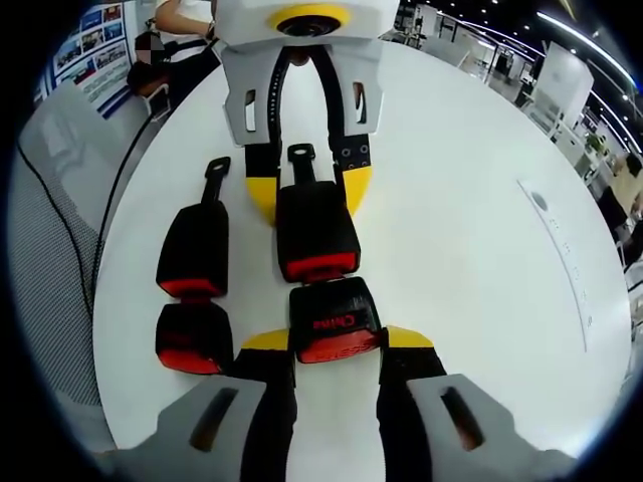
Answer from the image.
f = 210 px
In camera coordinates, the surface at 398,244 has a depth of 17 centimetres.
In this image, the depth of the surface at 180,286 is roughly 11 centimetres.
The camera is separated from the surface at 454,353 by 12 centimetres.
